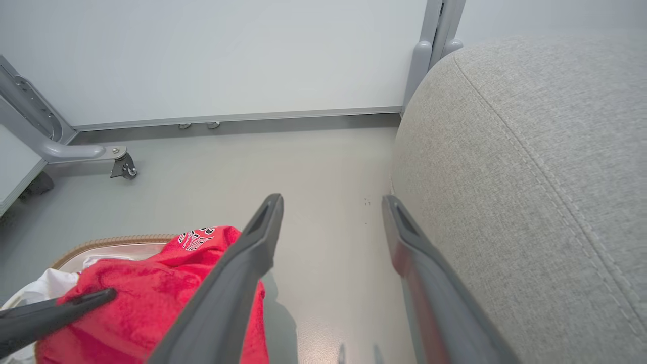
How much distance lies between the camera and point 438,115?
0.28 metres

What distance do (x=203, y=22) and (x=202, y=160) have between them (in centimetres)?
33.8

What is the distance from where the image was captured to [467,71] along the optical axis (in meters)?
0.27

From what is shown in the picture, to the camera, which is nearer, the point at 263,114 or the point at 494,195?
the point at 494,195

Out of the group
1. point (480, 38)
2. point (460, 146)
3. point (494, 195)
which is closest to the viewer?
point (494, 195)

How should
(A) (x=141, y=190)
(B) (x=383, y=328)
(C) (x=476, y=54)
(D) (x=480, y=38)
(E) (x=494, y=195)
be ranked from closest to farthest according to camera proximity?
(E) (x=494, y=195) < (C) (x=476, y=54) < (B) (x=383, y=328) < (D) (x=480, y=38) < (A) (x=141, y=190)

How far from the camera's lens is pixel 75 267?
0.35m

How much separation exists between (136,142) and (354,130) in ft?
2.28

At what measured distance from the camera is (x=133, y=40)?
0.53 m

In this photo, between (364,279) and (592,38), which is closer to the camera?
(592,38)

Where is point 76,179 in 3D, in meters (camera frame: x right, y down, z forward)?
(-0.726, -0.059, 0.689)

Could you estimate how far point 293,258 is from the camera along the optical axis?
501mm

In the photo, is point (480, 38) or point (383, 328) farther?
point (480, 38)

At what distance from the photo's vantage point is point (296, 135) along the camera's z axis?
0.75 meters

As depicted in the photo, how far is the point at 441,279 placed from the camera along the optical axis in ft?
0.22

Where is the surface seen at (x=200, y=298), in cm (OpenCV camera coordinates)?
(-3.3, 2.7, 6.6)

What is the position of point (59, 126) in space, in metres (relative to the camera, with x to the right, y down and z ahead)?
(-0.791, -0.218, 0.693)

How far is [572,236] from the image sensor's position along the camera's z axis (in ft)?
0.47

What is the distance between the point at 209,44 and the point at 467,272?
654mm

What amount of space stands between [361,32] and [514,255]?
21.36 inches

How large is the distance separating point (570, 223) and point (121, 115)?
3.096 feet

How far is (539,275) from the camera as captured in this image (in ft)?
0.49

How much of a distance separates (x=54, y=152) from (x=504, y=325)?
0.95 meters
